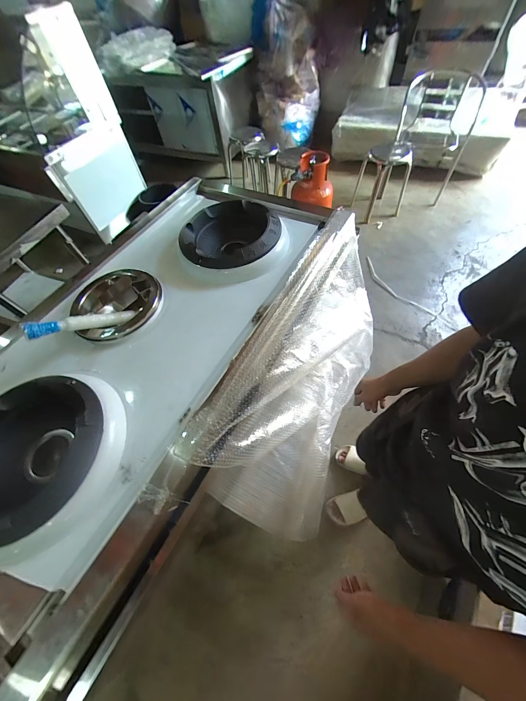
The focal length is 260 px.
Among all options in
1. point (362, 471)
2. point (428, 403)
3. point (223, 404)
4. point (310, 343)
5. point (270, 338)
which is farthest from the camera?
point (362, 471)

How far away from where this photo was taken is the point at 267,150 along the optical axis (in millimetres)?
1997

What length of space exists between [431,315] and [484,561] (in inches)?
66.92

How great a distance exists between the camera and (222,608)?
41.42 inches

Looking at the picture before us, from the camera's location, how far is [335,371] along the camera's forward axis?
3.593 ft

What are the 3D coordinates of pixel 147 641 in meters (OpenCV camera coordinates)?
(-0.448, 1.128, 1.014)

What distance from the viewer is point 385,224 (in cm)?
208.9

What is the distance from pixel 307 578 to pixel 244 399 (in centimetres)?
95.2

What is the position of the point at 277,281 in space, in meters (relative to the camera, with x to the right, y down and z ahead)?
(0.053, -0.256, 0.970)

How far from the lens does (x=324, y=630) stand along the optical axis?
1.020 meters

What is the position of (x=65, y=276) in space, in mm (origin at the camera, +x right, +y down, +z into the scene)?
(-1628, -612, 2155)

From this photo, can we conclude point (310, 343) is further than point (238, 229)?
No

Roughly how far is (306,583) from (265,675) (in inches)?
12.24

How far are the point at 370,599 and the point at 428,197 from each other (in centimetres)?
267.0

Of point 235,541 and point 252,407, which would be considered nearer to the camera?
point 252,407

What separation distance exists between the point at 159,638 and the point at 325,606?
2.174ft

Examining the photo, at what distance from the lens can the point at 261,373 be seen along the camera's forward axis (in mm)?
725

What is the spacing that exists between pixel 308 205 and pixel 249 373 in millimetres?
796

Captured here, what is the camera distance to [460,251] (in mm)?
1906

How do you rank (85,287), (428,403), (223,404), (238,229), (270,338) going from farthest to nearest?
(238,229)
(85,287)
(270,338)
(223,404)
(428,403)

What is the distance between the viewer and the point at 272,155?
204.4cm

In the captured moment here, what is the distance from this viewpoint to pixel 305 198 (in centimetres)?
177.0
